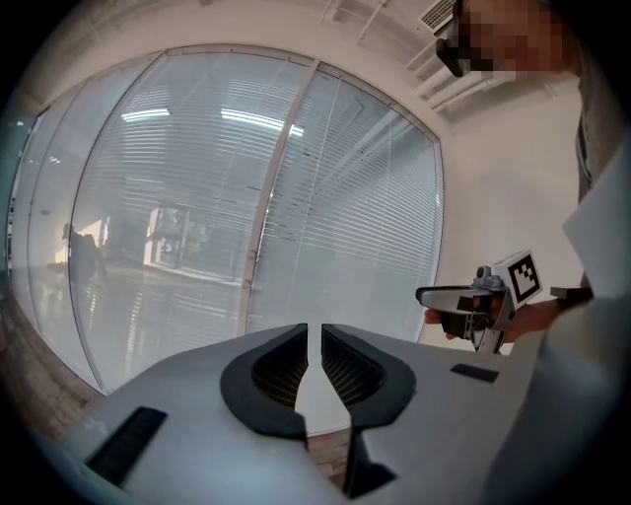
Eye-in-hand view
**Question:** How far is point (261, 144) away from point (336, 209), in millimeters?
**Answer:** They're about 415 millimeters apart.

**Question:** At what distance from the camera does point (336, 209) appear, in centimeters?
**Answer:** I'd say 62.8 centimeters.

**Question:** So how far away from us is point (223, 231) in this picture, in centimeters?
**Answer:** Roughly 48.3 centimeters.

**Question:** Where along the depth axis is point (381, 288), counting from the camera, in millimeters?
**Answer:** Roughly 723 millimeters from the viewpoint.

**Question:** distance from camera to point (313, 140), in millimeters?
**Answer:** The camera is 576 millimeters from point (313, 140).

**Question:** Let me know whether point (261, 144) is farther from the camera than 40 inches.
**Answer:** No.

